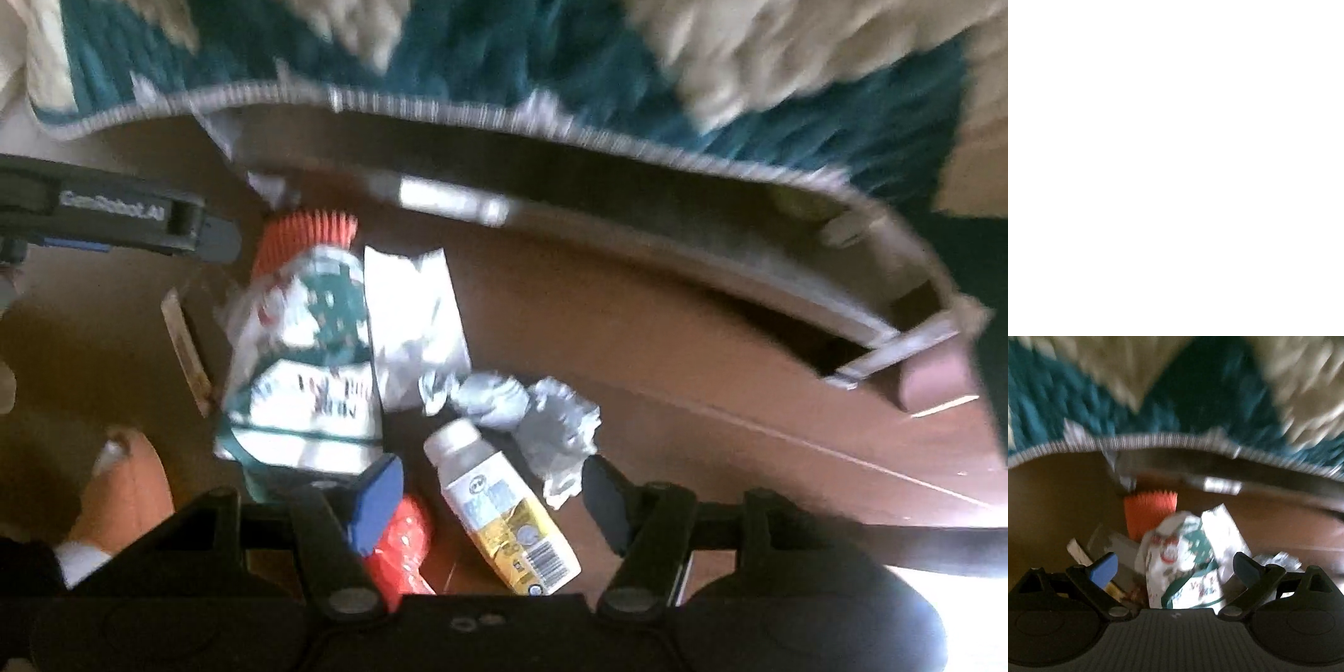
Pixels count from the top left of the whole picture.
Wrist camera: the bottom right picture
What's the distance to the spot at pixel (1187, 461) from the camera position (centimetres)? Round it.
It's 27 centimetres away.
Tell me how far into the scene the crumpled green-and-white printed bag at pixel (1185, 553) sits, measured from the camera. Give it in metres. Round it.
About 0.27 metres.
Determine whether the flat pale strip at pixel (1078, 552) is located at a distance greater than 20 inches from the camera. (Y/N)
N
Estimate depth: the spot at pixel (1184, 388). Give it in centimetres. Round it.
That's 11 centimetres.
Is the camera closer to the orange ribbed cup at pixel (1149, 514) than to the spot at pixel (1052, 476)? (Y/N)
Y
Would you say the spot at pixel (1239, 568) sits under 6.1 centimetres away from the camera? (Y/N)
N
